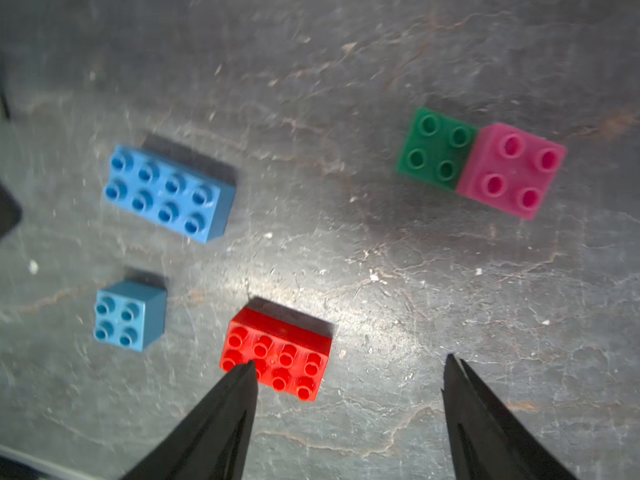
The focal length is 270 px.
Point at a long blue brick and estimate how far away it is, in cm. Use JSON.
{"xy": [157, 189], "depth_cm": 15.2}
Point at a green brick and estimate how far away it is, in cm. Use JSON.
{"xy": [440, 139], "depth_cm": 13.7}
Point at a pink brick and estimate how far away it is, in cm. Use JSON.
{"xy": [515, 161], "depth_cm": 11.8}
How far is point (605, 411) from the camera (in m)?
0.175
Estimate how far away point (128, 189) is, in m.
0.154
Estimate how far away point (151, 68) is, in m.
0.160
